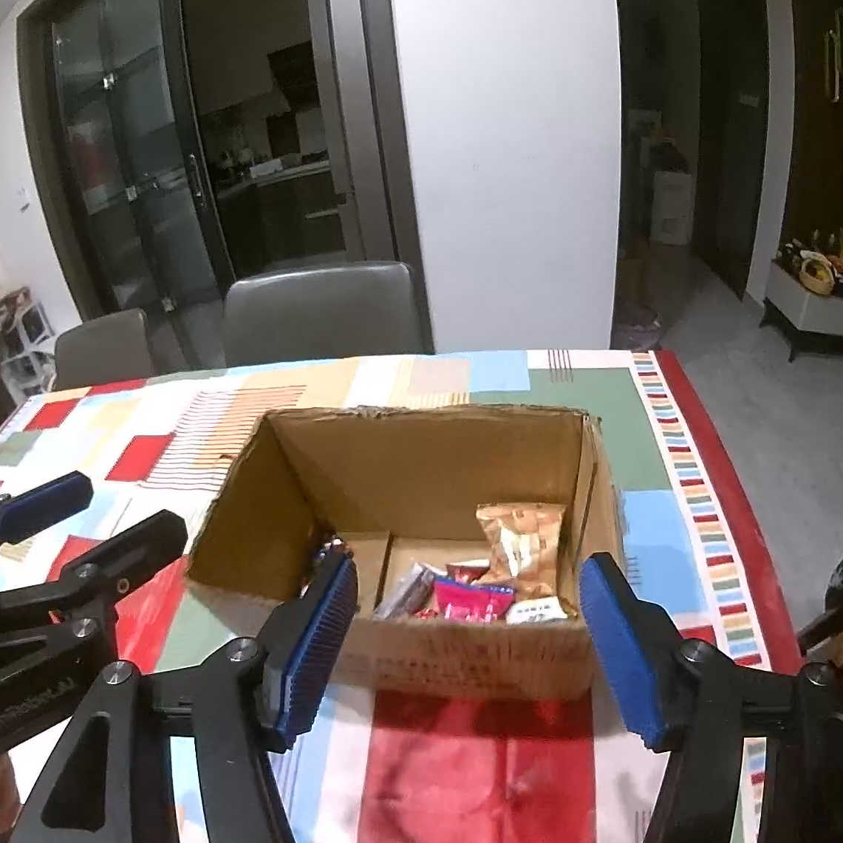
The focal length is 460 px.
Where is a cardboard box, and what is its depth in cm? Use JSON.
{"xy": [432, 490], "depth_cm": 34.2}
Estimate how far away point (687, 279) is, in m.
2.502
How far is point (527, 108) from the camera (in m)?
0.968
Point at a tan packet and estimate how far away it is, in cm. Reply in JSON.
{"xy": [524, 538], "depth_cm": 32.5}
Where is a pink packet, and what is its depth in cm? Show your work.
Position in the image: (465, 601)
Edge pixels: (432, 595), (508, 610)
Apparent span = √((508 − 432)² + (610 − 595)²) = 77 px
Real span ≈ 5.7 cm
Distance = focal length × real span ÷ apparent span = 460 × 5.7 ÷ 77 = 34.1 cm
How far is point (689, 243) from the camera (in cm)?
294.7
